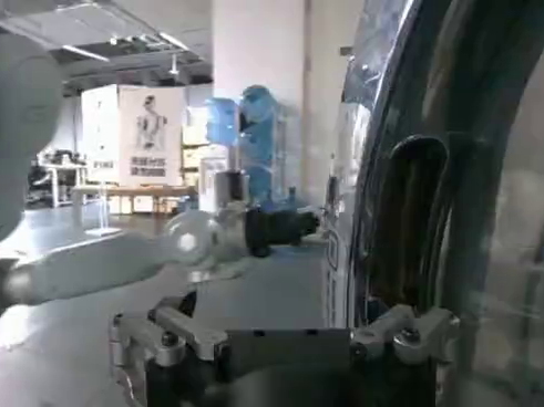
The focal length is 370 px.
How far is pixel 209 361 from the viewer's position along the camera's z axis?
0.122m

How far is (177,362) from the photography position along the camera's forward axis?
11.9 cm

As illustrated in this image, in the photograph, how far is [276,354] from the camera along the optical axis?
0.412 feet

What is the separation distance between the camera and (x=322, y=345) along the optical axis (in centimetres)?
13.0

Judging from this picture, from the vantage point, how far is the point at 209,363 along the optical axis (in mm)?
121
